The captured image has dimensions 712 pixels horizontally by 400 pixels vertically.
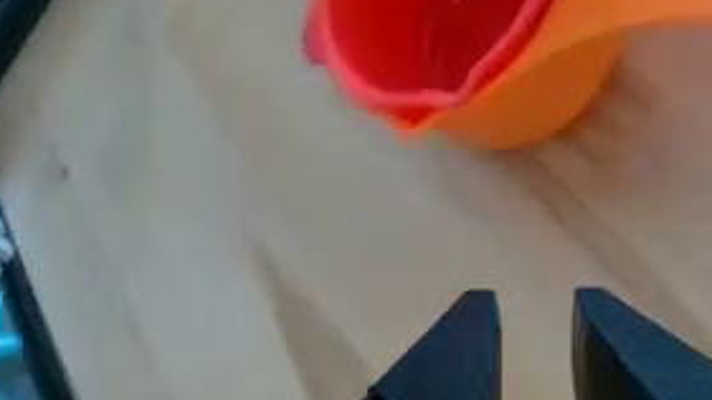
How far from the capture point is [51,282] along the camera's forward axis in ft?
1.402

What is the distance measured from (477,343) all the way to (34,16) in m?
0.467

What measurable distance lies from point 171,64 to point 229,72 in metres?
0.044

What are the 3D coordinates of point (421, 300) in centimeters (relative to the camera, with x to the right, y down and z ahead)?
(2.3, 3.4, 27.7)

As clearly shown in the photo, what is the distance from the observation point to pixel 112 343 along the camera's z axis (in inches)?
15.12

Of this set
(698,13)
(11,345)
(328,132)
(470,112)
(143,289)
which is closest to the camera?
(698,13)

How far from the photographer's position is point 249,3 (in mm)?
373

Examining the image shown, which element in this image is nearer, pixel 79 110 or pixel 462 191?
pixel 462 191

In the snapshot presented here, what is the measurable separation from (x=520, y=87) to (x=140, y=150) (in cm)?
23.4

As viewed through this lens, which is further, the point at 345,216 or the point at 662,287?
the point at 345,216

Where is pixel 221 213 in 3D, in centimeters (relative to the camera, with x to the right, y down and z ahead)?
(-5.4, 0.6, 35.4)

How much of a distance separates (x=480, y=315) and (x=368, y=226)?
205mm

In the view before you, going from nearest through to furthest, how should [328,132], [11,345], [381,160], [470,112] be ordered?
1. [470,112]
2. [381,160]
3. [328,132]
4. [11,345]

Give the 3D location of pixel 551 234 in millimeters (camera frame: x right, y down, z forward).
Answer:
(61, 11, 250)

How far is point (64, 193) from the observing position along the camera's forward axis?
1.432 feet

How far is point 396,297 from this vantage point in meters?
0.284

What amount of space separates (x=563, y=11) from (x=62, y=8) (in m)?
0.359

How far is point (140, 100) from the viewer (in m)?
0.411

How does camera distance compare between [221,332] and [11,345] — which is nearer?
[221,332]

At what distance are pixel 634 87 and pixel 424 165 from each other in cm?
8.0

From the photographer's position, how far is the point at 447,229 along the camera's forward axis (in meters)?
0.276

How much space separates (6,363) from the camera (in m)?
0.440

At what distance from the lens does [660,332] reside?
0.087 metres
